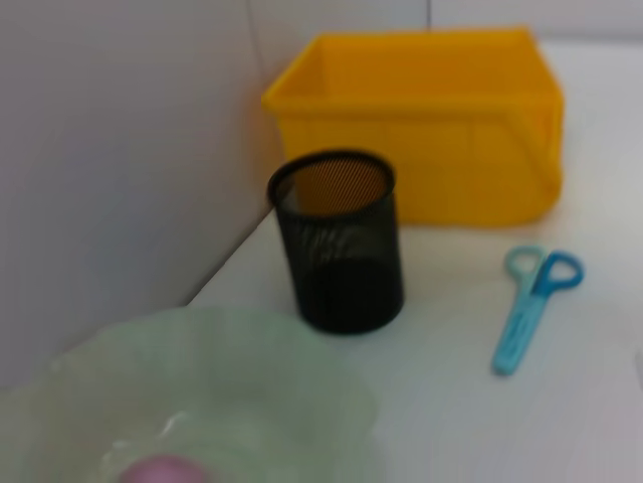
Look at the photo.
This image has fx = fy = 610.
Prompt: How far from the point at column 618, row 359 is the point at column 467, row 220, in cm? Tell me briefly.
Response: Approximately 15.9cm.

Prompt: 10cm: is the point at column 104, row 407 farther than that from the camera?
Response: Yes

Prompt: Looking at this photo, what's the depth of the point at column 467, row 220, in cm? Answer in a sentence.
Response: The depth is 49.0cm.

